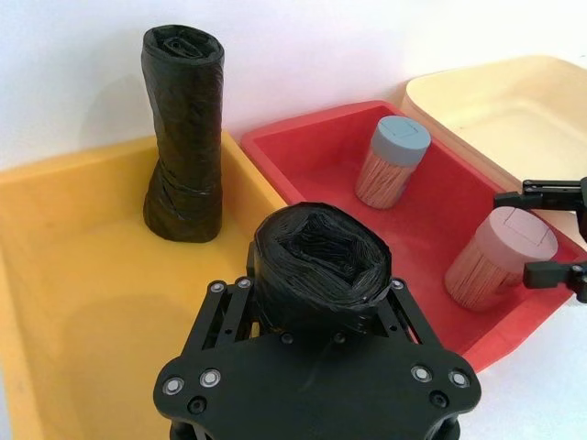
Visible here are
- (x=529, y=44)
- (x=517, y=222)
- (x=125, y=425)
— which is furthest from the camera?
(x=529, y=44)

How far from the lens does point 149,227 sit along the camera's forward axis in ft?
1.031

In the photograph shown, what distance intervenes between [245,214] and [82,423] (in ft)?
0.604

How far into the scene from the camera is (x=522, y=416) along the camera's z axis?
0.274 meters

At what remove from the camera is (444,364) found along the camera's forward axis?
0.110 metres

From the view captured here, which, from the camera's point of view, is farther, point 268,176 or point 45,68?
point 268,176

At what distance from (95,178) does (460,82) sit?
46.0cm

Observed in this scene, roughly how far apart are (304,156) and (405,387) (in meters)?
0.302

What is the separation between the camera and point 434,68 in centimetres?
44.2

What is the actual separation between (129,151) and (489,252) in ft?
0.938

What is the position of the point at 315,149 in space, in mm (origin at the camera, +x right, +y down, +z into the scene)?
(25, -76, 385)

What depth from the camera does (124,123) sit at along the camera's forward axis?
27.2 centimetres

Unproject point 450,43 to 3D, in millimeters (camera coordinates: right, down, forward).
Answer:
(189, -212, 427)

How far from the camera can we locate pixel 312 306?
0.117m

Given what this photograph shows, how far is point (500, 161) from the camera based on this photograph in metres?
0.494

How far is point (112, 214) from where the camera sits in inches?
12.05

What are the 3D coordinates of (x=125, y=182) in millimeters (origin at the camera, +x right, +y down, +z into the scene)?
(-136, -31, 292)

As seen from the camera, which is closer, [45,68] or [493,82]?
[45,68]

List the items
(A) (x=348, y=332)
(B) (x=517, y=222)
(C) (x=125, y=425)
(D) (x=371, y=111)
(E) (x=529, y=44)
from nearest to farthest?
(A) (x=348, y=332) < (C) (x=125, y=425) < (B) (x=517, y=222) < (D) (x=371, y=111) < (E) (x=529, y=44)

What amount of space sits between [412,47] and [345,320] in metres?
0.370

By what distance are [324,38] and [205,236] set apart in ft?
0.661

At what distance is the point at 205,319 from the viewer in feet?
0.454

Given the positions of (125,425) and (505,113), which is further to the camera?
(505,113)
